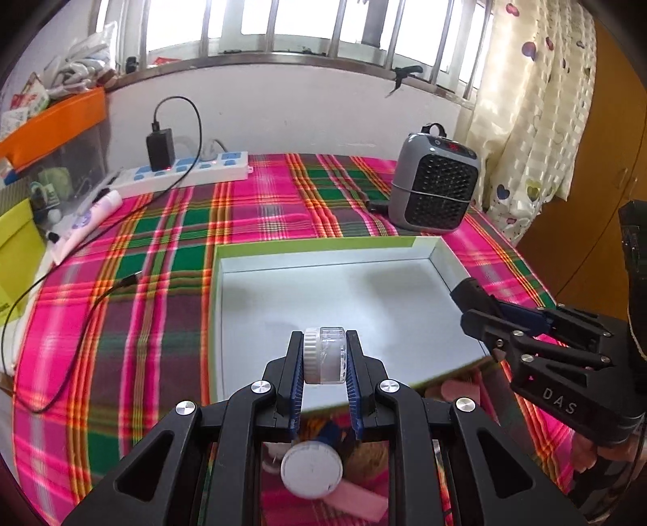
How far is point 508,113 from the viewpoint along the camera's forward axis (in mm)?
442

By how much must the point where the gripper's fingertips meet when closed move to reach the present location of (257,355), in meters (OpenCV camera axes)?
(-0.050, 0.026, 0.047)

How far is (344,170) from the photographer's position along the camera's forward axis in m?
0.443

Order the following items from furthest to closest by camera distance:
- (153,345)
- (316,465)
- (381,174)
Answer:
1. (381,174)
2. (153,345)
3. (316,465)

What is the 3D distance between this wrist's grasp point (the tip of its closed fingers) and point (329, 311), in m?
0.086

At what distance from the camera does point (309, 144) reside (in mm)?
524

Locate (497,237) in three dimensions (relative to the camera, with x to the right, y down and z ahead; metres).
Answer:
(0.315, -0.067, 0.369)

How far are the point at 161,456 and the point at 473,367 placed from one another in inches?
9.29

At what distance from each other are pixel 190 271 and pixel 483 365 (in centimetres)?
30.2

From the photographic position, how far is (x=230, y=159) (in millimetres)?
364

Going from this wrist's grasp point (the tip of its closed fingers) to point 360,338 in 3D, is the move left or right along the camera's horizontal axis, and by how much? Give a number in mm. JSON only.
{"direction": "right", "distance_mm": 31}

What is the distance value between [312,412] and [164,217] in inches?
11.85

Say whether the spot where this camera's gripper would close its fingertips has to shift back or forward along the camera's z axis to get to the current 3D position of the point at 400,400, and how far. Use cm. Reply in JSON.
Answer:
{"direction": "back", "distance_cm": 6.2}

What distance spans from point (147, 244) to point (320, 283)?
211 mm

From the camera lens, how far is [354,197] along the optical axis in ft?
1.209

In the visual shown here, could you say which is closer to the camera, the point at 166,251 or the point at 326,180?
the point at 166,251

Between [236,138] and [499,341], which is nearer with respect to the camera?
[499,341]

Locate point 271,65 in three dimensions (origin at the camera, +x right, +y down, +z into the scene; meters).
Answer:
(-0.106, -0.430, 0.370)

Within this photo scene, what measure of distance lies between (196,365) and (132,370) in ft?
0.199

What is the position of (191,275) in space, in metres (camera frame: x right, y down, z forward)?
(-0.130, 0.001, 0.221)

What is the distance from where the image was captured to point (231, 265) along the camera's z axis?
22.2 cm

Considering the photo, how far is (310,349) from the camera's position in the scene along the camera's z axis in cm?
10.2

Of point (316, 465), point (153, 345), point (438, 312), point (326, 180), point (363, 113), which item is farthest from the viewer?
point (363, 113)

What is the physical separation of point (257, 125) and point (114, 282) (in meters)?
0.433

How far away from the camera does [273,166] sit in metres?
0.415

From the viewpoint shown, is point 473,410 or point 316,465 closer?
point 473,410

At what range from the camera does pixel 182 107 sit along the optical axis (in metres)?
0.373
